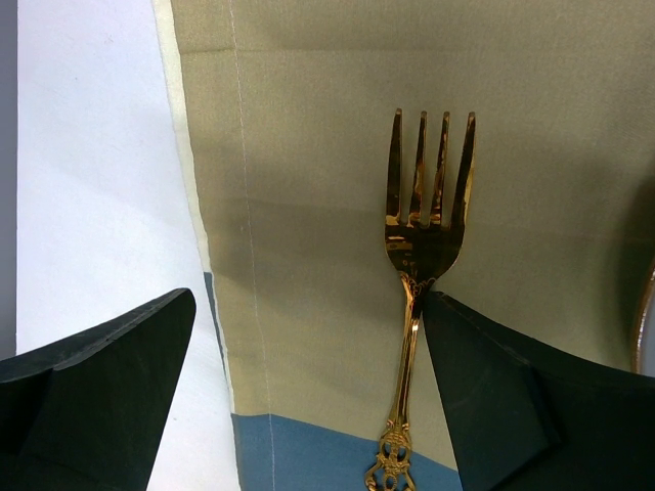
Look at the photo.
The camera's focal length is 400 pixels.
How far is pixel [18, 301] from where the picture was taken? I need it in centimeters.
23.1 centimeters
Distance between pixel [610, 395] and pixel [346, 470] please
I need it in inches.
7.1 inches
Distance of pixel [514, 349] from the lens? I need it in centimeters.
8.8 centimeters
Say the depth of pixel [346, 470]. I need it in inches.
8.0 inches
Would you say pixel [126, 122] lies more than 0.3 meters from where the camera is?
no
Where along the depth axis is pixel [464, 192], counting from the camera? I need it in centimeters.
12.5 centimeters
